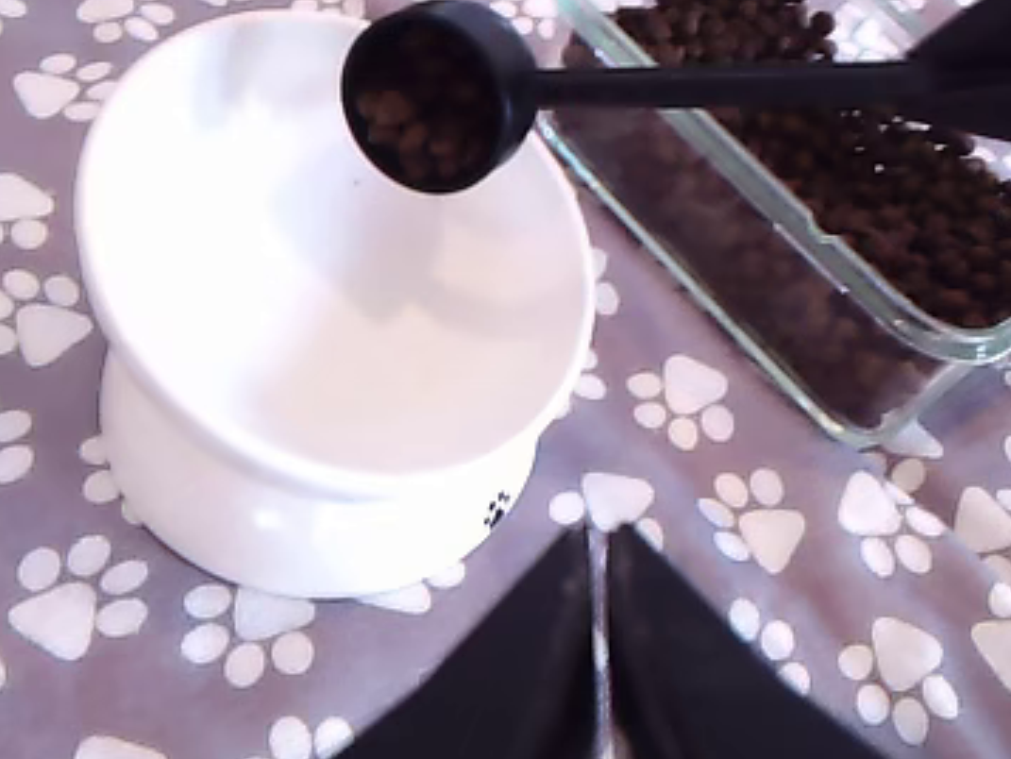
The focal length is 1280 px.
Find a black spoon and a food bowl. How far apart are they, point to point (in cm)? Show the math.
Black spoon: pixel (443, 89), depth ≈ 31.0 cm
Food bowl: pixel (344, 349), depth ≈ 32.6 cm
Difference across the image ≈ 6.9 cm
Depth difference = 32.6 − 31.0 = 1.6 cm
Total distance = √(difference across the image² + depth difference²) = √(6.9² + 1.6²) = 7.1 cm
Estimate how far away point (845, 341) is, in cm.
36.8
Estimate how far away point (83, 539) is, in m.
0.321
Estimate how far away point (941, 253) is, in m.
0.402
